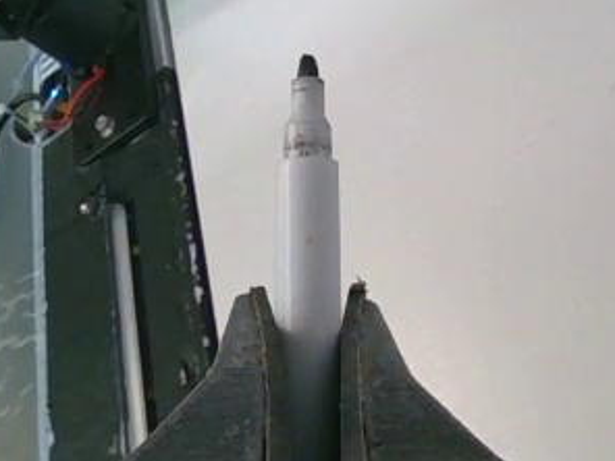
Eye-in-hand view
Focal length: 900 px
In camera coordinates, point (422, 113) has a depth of 44.2 centimeters.
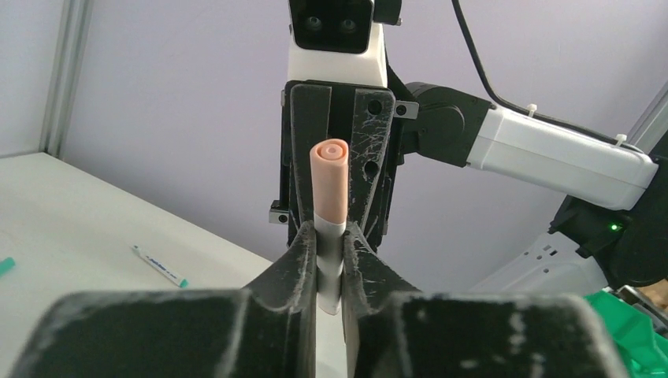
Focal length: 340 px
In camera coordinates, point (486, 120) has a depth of 27.5 centimeters.
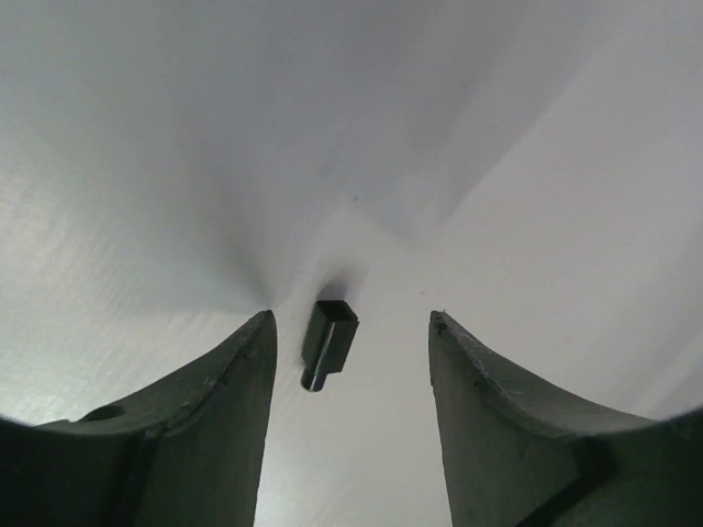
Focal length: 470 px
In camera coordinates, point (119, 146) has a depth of 11.3 centimeters.
